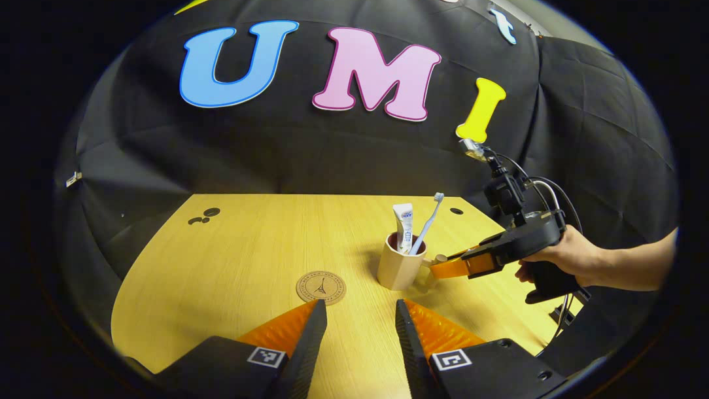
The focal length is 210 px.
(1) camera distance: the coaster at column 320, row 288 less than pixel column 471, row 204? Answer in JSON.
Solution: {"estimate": true}
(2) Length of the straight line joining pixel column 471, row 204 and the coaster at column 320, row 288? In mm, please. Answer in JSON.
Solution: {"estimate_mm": 807}
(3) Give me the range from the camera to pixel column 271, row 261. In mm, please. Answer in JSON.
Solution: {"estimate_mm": 390}
